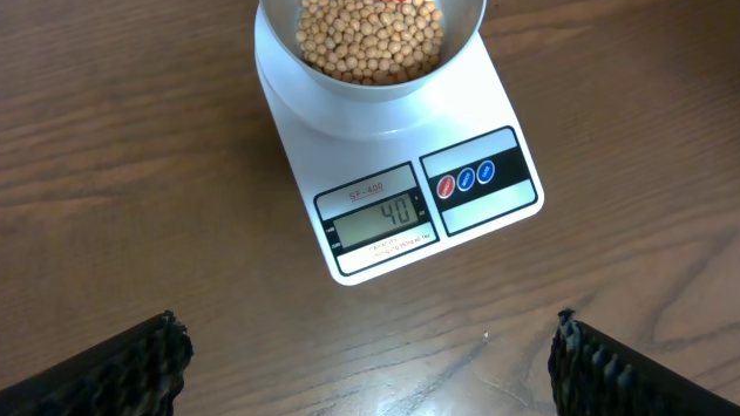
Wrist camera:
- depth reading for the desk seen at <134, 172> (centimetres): 25.8
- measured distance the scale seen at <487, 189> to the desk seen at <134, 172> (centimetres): 23.9
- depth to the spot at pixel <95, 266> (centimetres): 24.9
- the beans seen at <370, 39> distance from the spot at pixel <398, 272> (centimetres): 15.0
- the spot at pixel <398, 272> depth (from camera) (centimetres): 26.2
